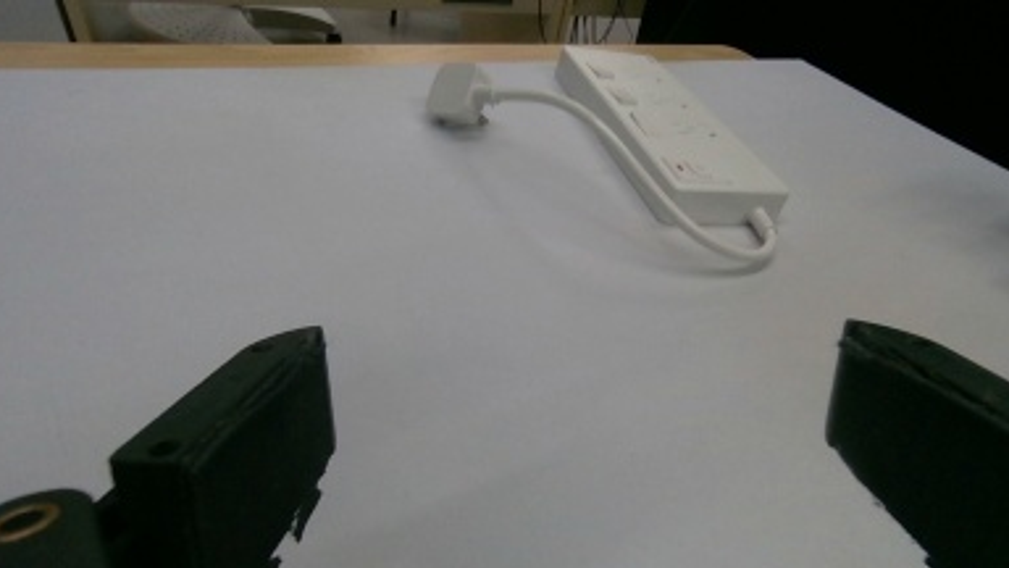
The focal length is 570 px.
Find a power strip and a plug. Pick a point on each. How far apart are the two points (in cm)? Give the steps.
Power strip: at (702, 166), depth ≈ 34.6 cm
Plug: at (461, 88), depth ≈ 35.5 cm
Gap across the image ≈ 15.7 cm
Depth gap = 35.5 − 34.6 = 0.9 cm
Total distance = √(gap across the image² + depth gap²) = √(15.7² + 0.9²) = 15.7 cm
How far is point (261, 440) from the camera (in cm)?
7.1
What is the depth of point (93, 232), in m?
0.25
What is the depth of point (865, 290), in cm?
33.0
